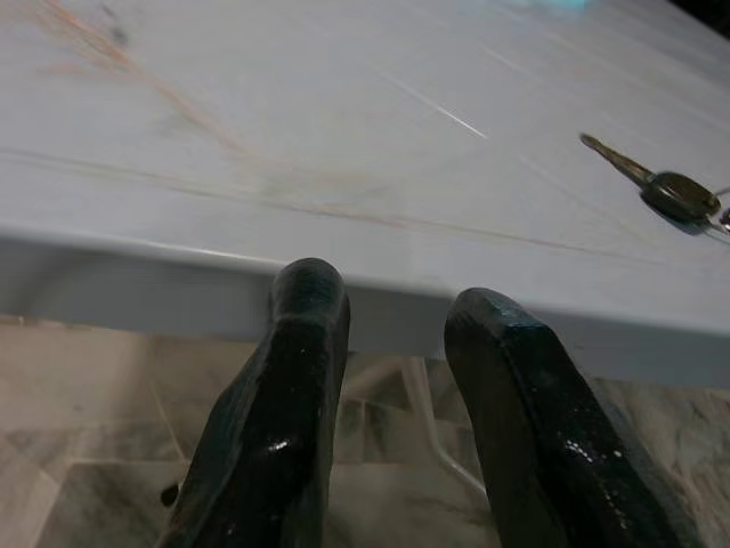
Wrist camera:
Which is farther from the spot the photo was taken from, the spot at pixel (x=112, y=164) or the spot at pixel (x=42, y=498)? spot at pixel (x=42, y=498)
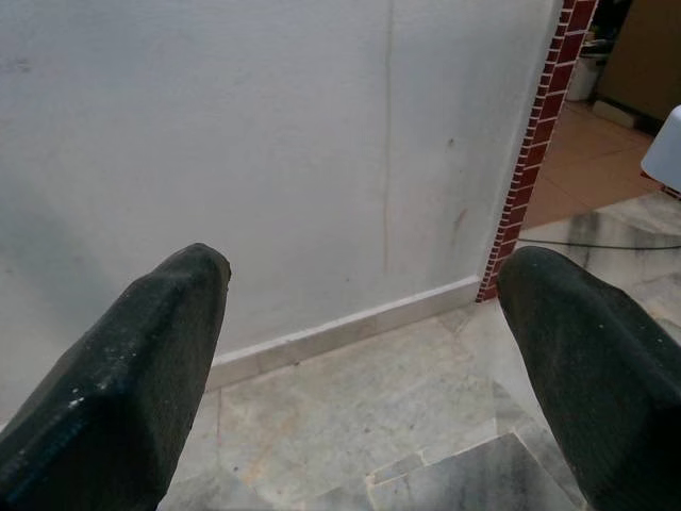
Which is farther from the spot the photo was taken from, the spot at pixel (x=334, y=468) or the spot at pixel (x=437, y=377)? spot at pixel (x=437, y=377)
